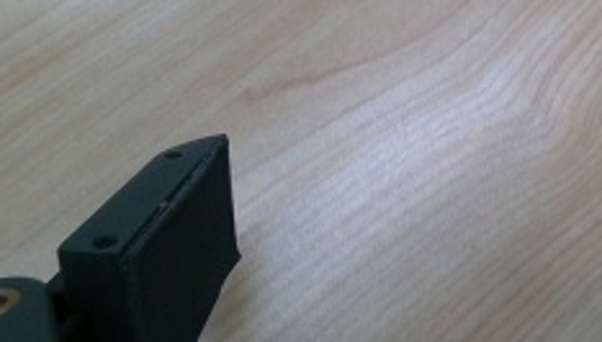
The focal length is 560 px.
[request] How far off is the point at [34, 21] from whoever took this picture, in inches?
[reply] Depth: 5.7 in.
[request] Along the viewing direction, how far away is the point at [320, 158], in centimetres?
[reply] Estimated at 12.9 cm.
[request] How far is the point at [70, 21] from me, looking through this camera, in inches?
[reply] About 5.7 in from the camera.
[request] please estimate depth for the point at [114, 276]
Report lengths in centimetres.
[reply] It's about 6.8 cm away.
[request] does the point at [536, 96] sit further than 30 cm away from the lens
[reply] Nope
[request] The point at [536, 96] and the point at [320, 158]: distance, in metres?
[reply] The distance is about 0.057 m.
